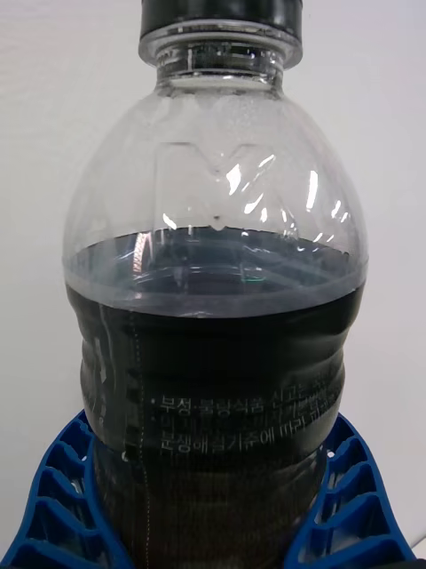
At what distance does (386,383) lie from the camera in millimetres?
297

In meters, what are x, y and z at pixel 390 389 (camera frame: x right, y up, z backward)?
(0.156, -0.090, -0.301)

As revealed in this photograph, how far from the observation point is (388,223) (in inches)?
10.71

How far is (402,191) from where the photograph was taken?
27.4cm

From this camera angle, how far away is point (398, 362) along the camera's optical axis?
11.71 inches

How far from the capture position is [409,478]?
13.29 inches

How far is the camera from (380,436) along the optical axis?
30.8 centimetres

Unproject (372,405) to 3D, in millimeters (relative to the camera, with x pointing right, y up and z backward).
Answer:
(137, -102, -296)

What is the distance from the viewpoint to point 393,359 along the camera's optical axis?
29.4 cm

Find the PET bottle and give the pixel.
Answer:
(213, 311)

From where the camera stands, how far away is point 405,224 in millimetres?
277

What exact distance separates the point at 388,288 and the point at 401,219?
2.20 inches

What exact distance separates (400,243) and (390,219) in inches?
0.84
